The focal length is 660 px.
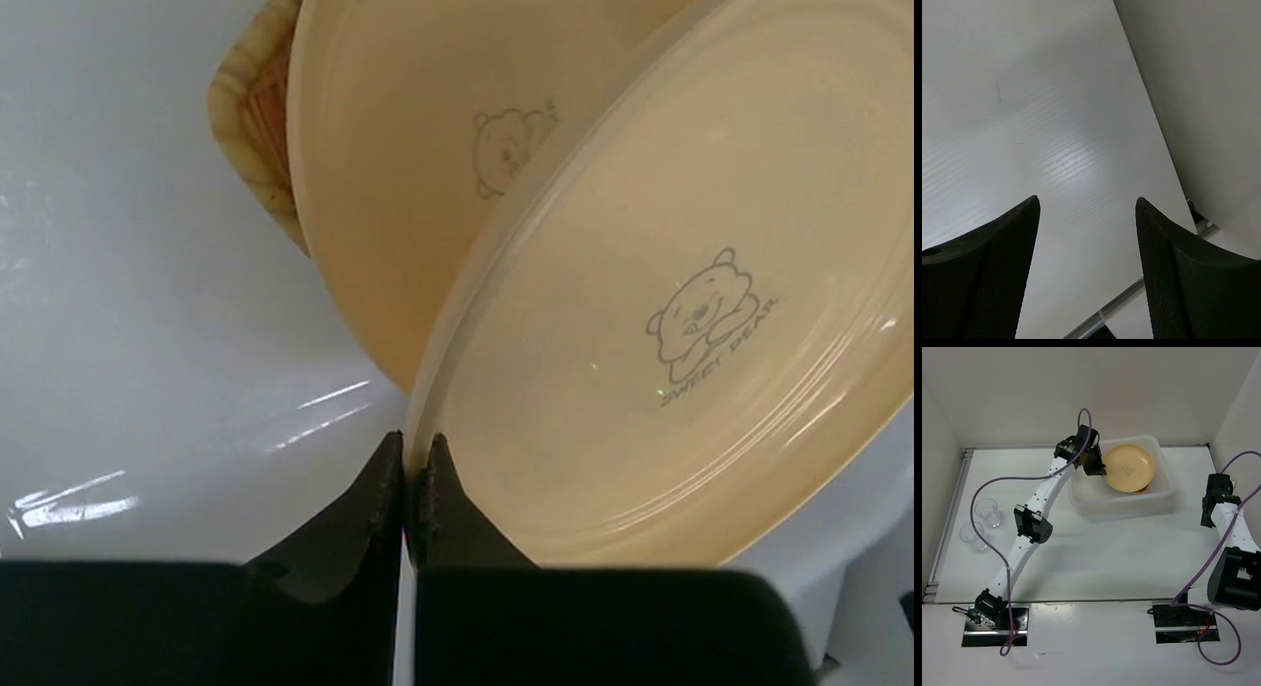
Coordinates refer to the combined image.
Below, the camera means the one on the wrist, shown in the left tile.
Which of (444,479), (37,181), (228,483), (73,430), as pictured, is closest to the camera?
(444,479)

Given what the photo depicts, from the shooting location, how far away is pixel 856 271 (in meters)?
0.20

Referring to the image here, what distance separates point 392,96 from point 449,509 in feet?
0.51

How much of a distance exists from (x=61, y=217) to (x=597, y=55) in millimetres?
190

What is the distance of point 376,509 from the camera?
0.312ft

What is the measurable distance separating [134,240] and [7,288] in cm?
3.9

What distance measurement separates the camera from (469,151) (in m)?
0.23

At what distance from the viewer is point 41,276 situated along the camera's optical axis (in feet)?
0.65

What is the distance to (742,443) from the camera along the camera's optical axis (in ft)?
0.73

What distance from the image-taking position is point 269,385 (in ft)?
0.82

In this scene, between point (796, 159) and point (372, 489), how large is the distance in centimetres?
12.7

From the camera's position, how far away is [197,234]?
21.9cm

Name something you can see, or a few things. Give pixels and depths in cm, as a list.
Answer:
- tan woven-textured plate (251,128): 19.2 cm

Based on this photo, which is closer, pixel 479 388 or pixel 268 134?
pixel 479 388

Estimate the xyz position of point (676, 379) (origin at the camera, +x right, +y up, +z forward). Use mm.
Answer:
(62, -10, 185)

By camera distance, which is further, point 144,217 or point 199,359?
point 199,359

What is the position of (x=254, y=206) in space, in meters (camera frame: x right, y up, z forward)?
(-0.070, 0.047, 0.226)

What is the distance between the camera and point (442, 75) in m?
0.22
